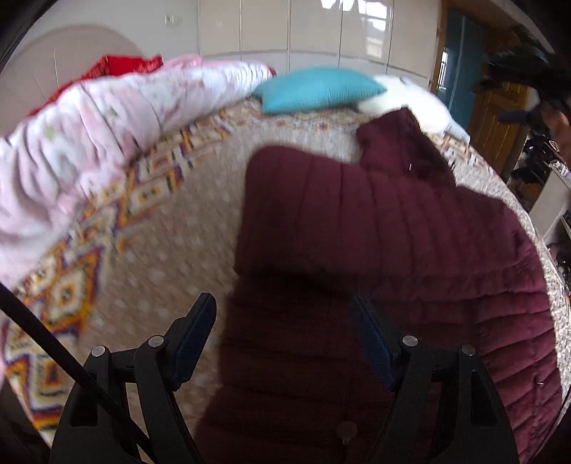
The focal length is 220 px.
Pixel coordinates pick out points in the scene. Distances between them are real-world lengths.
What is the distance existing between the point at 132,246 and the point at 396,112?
59.9 centimetres

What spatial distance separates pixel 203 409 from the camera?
128mm

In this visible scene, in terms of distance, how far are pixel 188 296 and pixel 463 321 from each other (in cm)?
28.2

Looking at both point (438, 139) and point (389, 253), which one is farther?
point (438, 139)

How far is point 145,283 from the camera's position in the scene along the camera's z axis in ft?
0.669

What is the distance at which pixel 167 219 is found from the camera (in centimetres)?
27.6

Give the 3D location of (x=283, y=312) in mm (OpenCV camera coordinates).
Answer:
(0, 59, 169)

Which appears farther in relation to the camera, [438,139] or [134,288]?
[438,139]

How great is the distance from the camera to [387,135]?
1.227 feet

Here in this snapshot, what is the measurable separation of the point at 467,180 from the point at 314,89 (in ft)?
1.666

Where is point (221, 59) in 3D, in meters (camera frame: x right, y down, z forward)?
(-0.568, -1.627, 1.436)

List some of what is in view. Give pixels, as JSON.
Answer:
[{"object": "rolled quilt", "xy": [89, 142]}]

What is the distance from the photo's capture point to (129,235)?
0.843 ft

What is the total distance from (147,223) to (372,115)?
770 millimetres

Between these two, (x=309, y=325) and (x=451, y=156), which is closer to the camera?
(x=309, y=325)

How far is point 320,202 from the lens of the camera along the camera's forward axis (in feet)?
0.683

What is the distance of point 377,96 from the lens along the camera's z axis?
0.590m

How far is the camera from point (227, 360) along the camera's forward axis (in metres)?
0.143
